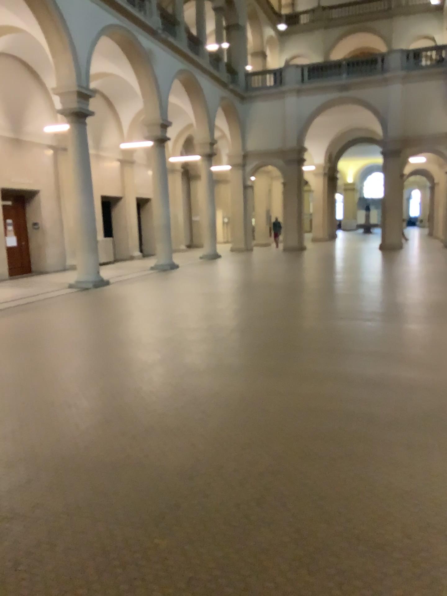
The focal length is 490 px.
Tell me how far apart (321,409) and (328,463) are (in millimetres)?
873

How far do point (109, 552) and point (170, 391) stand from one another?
211 cm

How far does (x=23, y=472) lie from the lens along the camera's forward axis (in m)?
3.08

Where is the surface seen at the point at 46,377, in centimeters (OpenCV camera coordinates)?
(-173, 84, 482)

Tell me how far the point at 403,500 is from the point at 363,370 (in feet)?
7.33

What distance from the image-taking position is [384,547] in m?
2.29

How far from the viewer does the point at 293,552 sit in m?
2.28

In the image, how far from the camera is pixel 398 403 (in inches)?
157

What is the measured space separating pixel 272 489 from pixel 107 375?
8.27 ft

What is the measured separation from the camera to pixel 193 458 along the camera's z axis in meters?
3.18

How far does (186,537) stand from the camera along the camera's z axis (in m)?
2.41

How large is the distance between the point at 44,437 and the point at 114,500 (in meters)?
1.08

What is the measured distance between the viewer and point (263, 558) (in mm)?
2248

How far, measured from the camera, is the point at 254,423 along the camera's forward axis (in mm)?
3701

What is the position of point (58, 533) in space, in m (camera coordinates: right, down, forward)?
(-0.82, 1.21, 2.46)

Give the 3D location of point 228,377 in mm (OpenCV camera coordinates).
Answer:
(54, 826, 4734)

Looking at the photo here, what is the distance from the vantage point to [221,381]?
4.62 meters
